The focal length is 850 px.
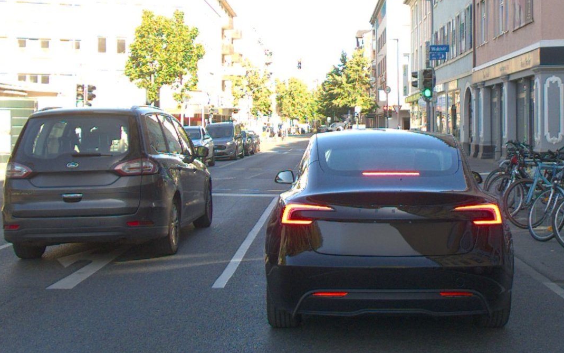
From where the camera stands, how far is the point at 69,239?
9.20m

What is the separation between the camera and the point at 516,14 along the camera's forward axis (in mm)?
29966

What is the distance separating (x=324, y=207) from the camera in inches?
231

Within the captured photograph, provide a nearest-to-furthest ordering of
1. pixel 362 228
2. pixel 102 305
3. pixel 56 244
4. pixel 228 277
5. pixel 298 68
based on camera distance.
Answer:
pixel 362 228 → pixel 102 305 → pixel 228 277 → pixel 56 244 → pixel 298 68

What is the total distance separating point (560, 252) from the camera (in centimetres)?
987

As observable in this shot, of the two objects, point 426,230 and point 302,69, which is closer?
point 426,230

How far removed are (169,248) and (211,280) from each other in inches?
59.0

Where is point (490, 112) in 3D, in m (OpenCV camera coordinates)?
(9.11, -2.65, 36.59)

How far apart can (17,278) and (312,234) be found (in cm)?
448

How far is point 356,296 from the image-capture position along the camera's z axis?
568 cm

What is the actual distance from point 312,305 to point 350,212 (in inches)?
25.6

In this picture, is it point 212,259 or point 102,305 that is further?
point 212,259

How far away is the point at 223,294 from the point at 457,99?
3886cm

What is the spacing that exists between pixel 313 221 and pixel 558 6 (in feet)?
75.2

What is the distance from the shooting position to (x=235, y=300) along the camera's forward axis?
7.59m

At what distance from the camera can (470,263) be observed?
5.55 m

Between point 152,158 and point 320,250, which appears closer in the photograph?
point 320,250

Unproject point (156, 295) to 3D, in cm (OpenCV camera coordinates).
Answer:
(-113, 102, 796)

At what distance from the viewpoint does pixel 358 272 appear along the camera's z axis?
18.6 ft

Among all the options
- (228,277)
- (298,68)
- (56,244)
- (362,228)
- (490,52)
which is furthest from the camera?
(298,68)

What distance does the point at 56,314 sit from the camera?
7273 millimetres

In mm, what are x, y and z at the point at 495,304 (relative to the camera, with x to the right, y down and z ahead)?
(1464, 835, 5803)

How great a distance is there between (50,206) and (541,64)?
67.5ft
